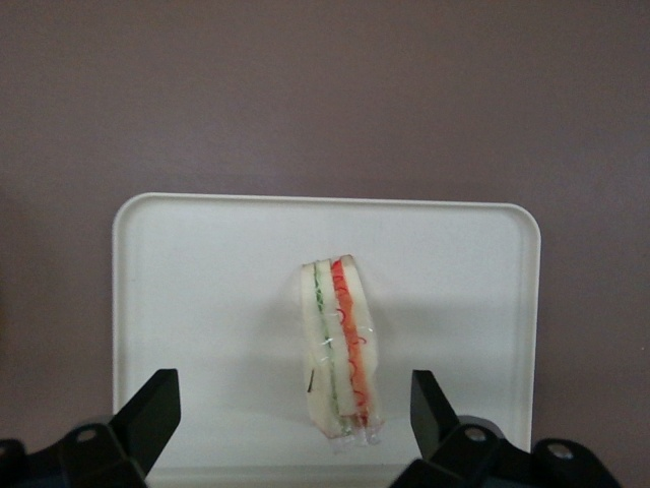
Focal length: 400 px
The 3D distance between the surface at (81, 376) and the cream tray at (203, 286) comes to 135 millimeters.
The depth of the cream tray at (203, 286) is 350 millimeters.
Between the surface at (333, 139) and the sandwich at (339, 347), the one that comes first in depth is the sandwich at (339, 347).
